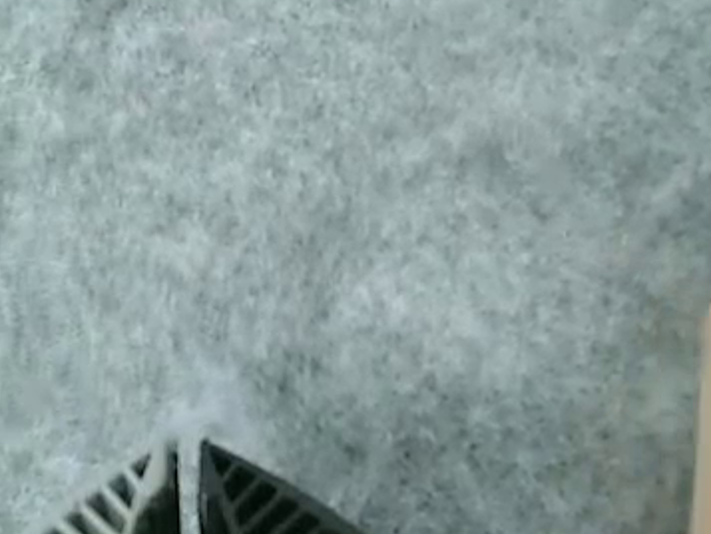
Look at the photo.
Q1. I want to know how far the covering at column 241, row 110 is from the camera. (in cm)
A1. 18.9

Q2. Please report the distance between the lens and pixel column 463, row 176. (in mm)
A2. 185

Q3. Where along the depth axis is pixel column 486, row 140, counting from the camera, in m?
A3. 0.187

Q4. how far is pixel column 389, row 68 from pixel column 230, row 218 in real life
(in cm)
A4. 4.5

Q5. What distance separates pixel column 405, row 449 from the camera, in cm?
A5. 16.8

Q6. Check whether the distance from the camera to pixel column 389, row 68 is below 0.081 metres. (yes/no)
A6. no

